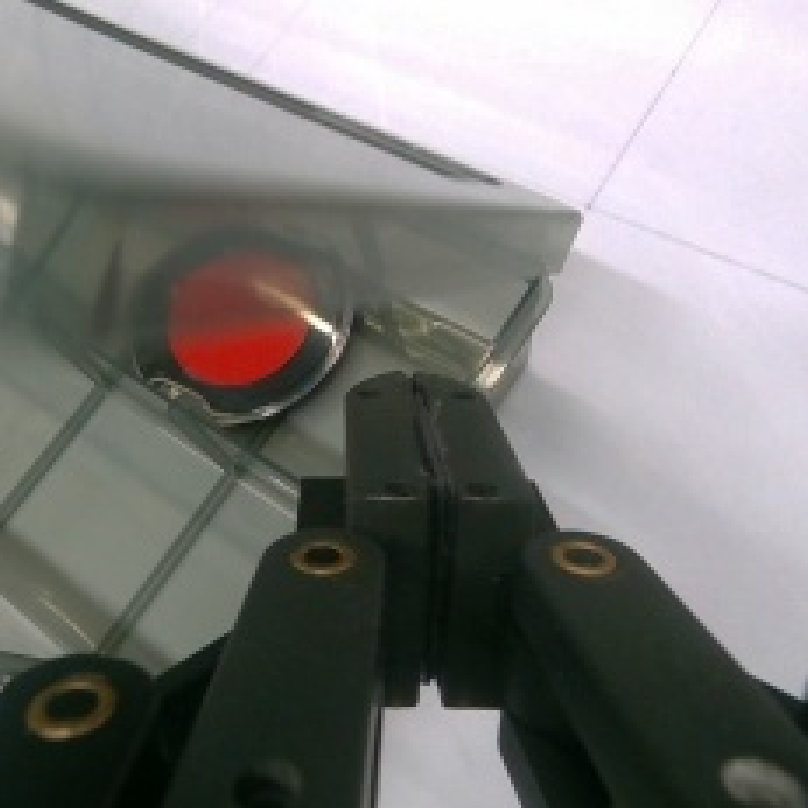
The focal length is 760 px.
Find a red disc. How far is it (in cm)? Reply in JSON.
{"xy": [243, 299], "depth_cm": 19.8}
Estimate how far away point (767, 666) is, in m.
0.157
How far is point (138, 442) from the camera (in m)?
0.203
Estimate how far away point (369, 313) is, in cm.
20.0
